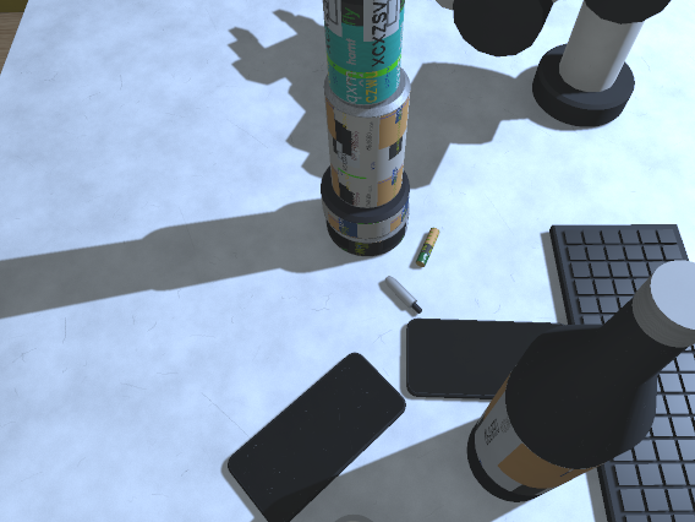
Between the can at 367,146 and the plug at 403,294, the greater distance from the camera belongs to the plug.
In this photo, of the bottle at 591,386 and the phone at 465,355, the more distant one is the phone.
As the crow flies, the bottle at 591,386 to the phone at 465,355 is 10in.
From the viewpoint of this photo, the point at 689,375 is 19in away.
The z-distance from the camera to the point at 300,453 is 18in.
